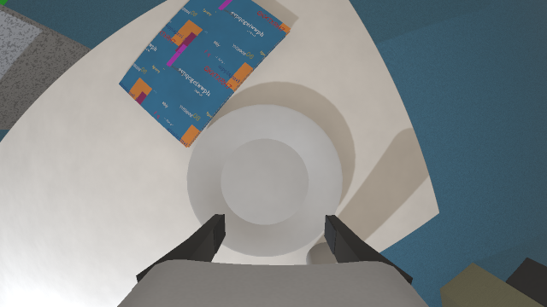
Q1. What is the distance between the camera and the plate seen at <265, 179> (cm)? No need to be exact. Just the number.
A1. 38

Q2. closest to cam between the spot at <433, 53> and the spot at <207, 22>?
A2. spot at <207, 22>

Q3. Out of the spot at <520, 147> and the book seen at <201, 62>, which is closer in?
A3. book seen at <201, 62>

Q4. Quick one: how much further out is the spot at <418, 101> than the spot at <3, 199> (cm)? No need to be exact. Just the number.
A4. 93

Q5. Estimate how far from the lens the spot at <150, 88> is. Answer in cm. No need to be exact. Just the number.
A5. 35

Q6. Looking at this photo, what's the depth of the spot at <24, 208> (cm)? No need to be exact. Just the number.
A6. 36

